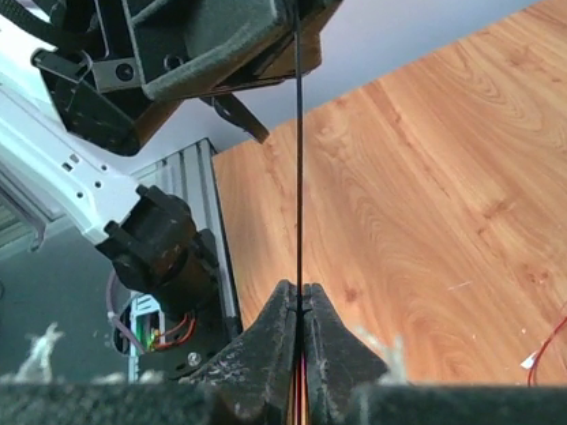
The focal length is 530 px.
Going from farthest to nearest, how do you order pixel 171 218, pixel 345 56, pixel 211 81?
1. pixel 345 56
2. pixel 171 218
3. pixel 211 81

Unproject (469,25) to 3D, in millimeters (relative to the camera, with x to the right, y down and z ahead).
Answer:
(280, -281, 788)

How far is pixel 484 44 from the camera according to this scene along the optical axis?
2.366 feet

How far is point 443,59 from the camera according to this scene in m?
0.74

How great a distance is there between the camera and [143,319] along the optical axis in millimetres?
620

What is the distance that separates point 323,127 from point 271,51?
1.980 feet

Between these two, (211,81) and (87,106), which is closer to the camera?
(211,81)

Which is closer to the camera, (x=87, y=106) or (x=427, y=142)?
(x=87, y=106)

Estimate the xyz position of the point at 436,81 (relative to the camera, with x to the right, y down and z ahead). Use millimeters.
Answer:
(207, -177, 708)

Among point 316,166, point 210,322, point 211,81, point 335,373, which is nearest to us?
point 335,373

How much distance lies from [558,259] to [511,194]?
92 mm

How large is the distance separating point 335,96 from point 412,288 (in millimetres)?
406

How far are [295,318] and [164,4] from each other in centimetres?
10.3

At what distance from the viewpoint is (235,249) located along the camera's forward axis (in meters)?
0.64

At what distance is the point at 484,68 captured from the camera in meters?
0.69

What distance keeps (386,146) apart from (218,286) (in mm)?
266

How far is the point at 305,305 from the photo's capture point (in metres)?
0.12

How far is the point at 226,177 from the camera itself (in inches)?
29.39

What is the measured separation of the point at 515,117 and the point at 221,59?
545 mm

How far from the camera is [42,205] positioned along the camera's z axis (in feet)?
2.76

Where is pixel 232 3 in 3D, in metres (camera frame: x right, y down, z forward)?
(-0.012, -0.051, 0.130)

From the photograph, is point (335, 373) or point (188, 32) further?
point (188, 32)

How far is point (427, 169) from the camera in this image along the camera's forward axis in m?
0.60
